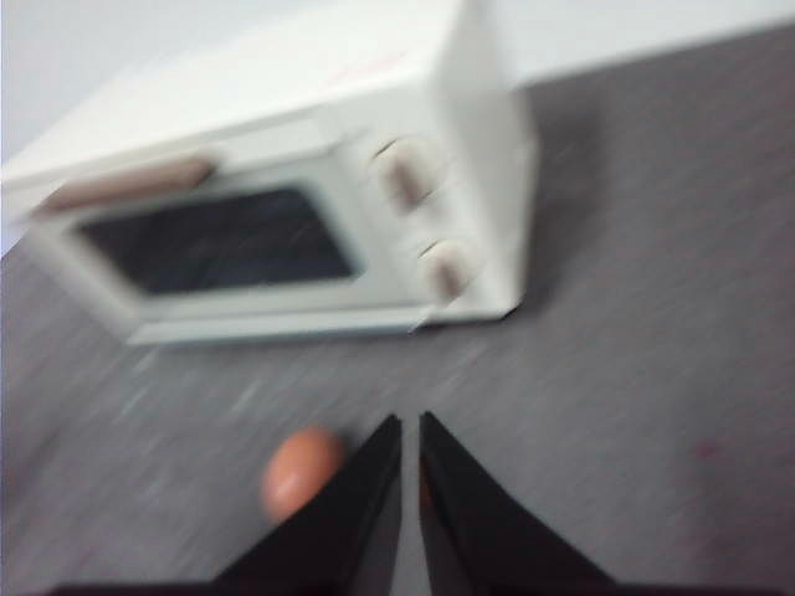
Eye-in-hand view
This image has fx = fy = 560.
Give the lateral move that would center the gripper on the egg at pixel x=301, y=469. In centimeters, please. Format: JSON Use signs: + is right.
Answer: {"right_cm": -6.5}
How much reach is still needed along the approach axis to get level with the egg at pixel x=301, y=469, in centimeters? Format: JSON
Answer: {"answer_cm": 17.7}
